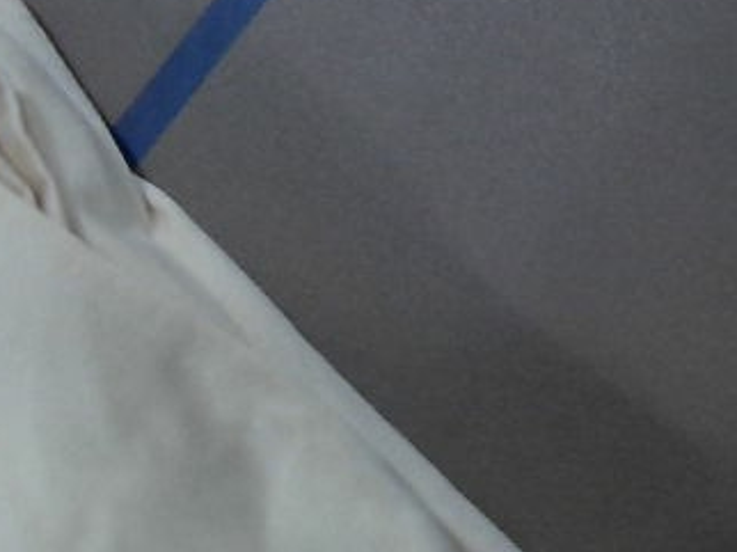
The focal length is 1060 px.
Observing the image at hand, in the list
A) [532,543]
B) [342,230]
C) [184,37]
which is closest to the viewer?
[532,543]

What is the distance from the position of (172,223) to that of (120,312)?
21 millimetres

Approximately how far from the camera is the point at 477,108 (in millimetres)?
191

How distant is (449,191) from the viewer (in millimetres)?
191

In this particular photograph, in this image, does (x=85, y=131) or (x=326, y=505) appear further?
(x=85, y=131)

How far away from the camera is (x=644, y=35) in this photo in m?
0.18

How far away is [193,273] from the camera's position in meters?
0.20

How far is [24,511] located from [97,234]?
0.05 metres

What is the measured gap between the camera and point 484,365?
0.18m

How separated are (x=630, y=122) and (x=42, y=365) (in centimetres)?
11.4

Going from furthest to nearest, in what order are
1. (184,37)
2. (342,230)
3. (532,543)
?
(184,37) > (342,230) > (532,543)

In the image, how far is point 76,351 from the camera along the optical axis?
0.646ft

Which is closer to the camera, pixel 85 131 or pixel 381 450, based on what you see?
pixel 381 450

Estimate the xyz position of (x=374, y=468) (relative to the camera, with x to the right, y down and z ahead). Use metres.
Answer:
(0.001, 0.032, 0.177)

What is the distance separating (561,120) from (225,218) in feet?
0.22

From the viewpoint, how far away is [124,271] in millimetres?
198

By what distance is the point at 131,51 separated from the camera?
223mm

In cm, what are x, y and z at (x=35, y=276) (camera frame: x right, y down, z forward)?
(-6.1, 0.0, 20.2)

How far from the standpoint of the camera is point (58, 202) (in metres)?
0.21

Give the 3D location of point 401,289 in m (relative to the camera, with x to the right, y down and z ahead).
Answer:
(0.006, 0.002, 0.191)

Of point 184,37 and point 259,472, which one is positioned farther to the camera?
point 184,37

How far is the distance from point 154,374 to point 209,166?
44 millimetres
